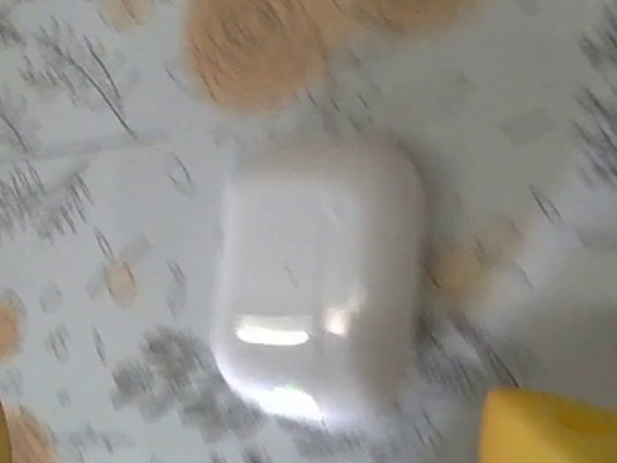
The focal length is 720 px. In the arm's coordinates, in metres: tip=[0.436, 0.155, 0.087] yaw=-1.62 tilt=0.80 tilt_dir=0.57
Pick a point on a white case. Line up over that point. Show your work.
White case: at (317, 275)
Going straight down, the gripper lands at: (384, 381)
Error right in the picture ≈ -0.011 m
Error up in the picture ≈ 0.020 m
Picture right, in the arm's axes = (cos(yaw), sin(yaw)) = (cos(-1.62), sin(-1.62)) = (-0.049, -0.999)
Picture up, in the arm's axes = (-sin(yaw), cos(yaw)) = (0.999, -0.049)
Move = error right × picture right + error up × picture up = -0.011 × (-0.049, -0.999) + 0.020 × (0.999, -0.049) = (0.021, 0.010) m
Target = tip + move = (0.436, 0.155) + (0.021, 0.010) = (0.457, 0.165) m
Distance to move = √(0.021² + 0.010²) = 0.023 m
Already lined up (within 0.02 m)? 0.023 ≥ 0.02, so no
